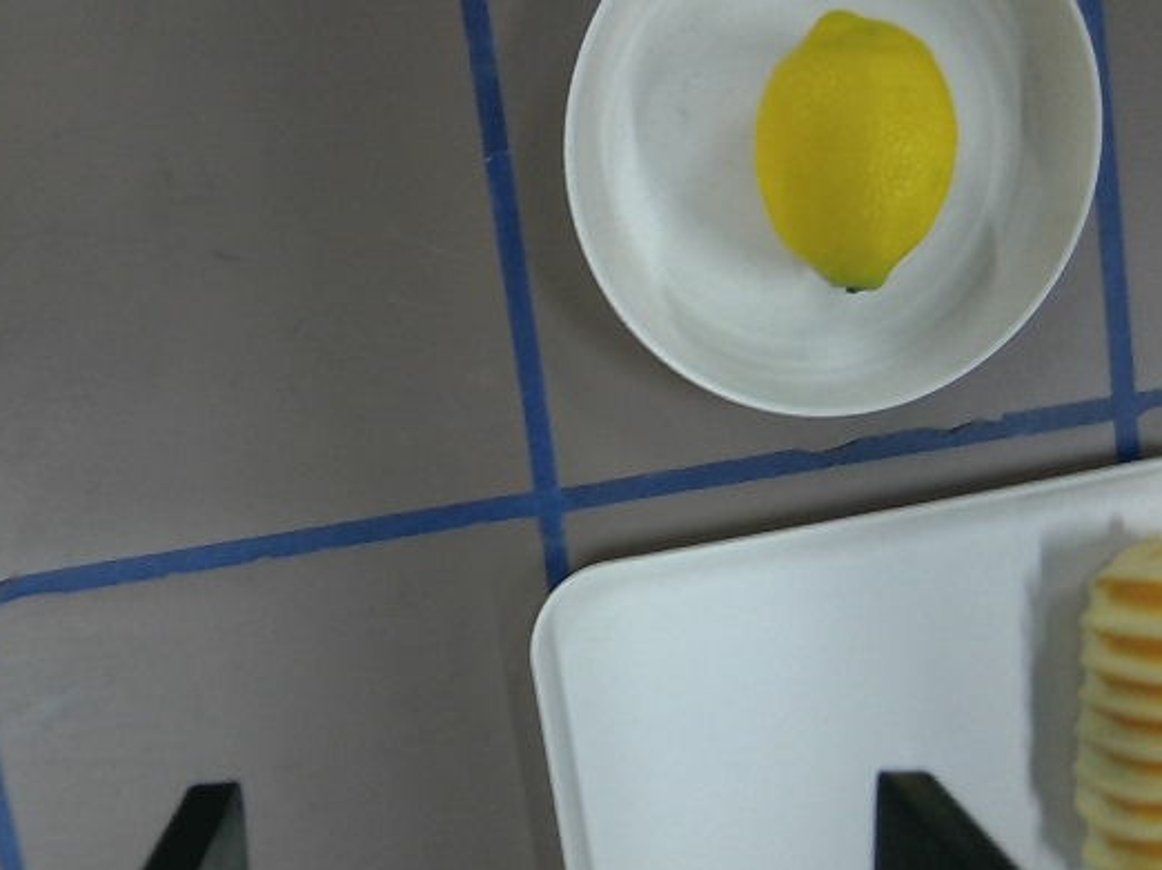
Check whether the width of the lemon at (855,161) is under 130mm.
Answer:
yes
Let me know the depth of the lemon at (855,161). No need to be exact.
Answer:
The depth is 337mm.
